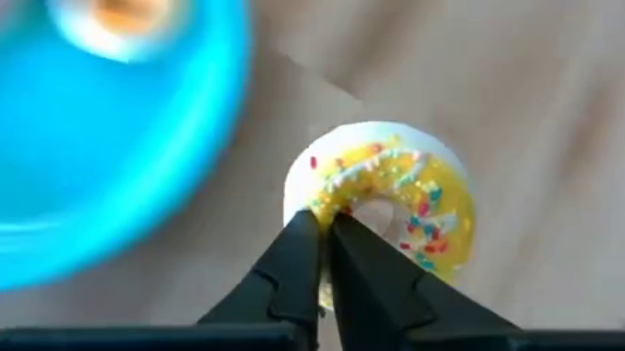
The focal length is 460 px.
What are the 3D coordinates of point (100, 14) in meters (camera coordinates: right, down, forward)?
(-0.091, -0.069, 0.190)

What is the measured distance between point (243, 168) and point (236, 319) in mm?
152

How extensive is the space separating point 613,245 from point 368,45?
5.90 inches

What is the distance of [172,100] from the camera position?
201mm

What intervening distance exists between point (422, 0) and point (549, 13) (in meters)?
0.065

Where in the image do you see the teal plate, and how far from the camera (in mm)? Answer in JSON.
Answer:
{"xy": [48, 168], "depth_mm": 193}

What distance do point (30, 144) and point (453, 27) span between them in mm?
205

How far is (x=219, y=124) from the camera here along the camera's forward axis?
8.12 inches

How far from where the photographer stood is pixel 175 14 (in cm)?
19.9

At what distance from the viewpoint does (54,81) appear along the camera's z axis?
19.9 cm

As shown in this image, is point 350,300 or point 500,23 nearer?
point 350,300

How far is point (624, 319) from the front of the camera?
0.722 ft

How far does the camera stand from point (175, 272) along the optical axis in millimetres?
200

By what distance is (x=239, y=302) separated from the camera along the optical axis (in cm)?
6.4

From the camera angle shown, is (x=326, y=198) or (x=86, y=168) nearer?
(x=326, y=198)

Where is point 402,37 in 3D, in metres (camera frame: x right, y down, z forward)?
(0.044, -0.067, 0.222)

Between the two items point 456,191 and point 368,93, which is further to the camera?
point 368,93

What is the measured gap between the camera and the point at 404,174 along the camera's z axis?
105 millimetres
